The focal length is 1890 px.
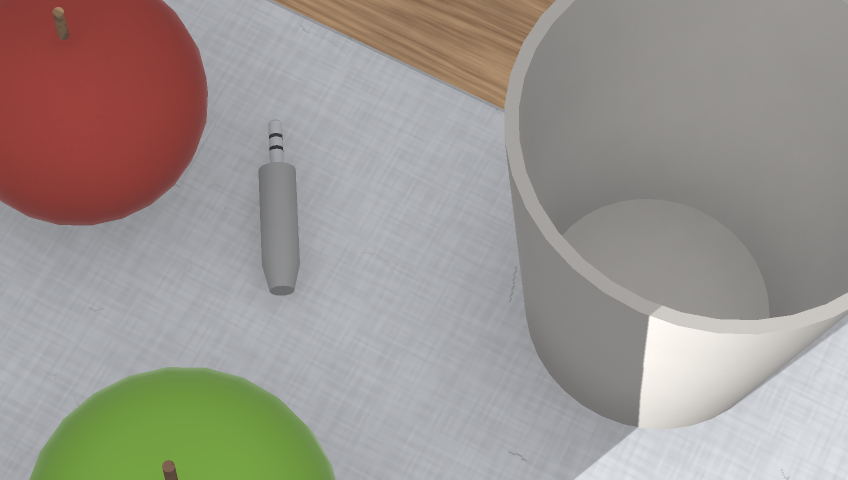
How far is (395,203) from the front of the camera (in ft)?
1.583

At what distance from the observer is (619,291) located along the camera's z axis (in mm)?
372

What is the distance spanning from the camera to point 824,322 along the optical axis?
37.4cm

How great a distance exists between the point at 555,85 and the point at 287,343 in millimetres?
98

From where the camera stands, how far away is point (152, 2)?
448 mm

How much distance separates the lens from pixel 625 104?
1.463ft

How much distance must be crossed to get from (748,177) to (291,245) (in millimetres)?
113

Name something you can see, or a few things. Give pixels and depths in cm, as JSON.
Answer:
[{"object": "plug", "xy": [279, 217], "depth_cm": 46.9}]

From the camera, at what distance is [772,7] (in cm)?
41.6

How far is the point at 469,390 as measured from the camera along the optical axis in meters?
0.462

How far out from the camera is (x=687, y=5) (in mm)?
419

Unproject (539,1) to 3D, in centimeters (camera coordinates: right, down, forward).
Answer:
(7.6, -15.8, 125.3)

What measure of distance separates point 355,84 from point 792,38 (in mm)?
126

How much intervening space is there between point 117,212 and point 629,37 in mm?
128

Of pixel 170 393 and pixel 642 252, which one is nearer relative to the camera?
pixel 170 393

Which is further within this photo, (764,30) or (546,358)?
(546,358)

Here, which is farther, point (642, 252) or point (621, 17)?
point (642, 252)

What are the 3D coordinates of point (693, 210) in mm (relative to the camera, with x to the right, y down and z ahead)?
(68, -7, 481)
